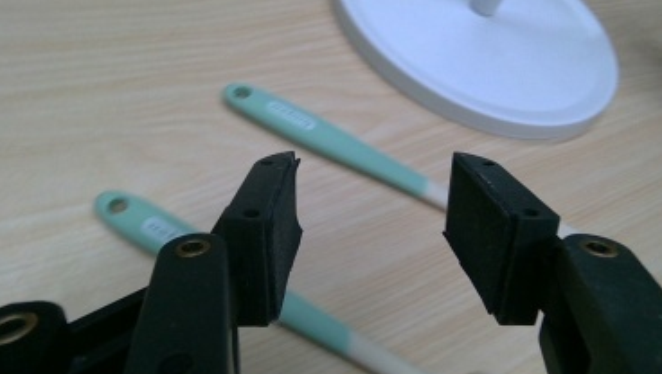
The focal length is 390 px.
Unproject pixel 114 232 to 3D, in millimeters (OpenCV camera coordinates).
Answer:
(-81, 17, 149)

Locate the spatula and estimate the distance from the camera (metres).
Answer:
[328, 137], 0.183 metres

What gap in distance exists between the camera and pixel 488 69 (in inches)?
9.14

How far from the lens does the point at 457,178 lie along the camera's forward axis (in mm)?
103

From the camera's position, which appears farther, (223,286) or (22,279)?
(22,279)

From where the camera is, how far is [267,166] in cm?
10.1

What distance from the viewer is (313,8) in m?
0.24

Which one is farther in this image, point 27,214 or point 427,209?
point 427,209

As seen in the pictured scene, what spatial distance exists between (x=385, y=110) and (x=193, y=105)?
0.10 meters

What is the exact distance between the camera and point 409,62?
0.717 ft

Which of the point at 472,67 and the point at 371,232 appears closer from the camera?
the point at 371,232

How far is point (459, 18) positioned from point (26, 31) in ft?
0.78

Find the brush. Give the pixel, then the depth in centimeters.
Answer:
(313, 324), 14.2 centimeters

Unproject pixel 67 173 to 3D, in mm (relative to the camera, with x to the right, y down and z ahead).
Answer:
(-103, -5, 157)

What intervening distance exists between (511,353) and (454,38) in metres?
0.18

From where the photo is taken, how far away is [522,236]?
77mm

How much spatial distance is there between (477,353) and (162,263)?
0.13 metres

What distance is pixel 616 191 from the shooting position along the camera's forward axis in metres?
0.22

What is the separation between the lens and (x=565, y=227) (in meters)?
0.19
